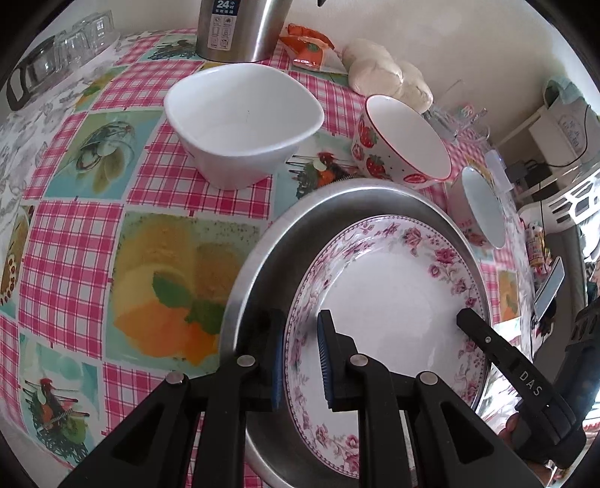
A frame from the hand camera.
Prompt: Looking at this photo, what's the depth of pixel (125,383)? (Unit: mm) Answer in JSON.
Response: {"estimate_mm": 111}

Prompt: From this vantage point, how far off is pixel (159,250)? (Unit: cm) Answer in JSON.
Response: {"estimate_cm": 14.6}

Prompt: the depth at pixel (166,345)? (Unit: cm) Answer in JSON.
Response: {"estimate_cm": 13.1}

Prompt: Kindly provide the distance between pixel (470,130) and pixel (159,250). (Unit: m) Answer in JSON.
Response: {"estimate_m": 0.696}

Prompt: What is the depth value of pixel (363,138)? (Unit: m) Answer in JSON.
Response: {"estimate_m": 0.184}

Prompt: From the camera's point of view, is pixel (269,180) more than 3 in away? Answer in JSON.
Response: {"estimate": true}

